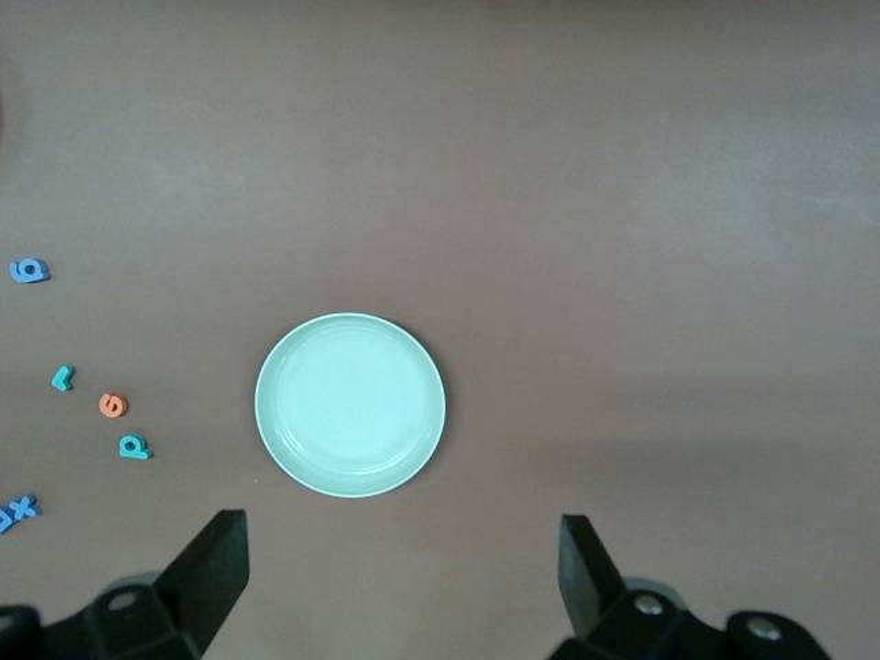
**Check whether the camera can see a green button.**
No.

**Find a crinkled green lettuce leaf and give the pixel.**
No crinkled green lettuce leaf in view, so I can't say.

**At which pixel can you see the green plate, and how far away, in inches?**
(349,404), 22.6 inches

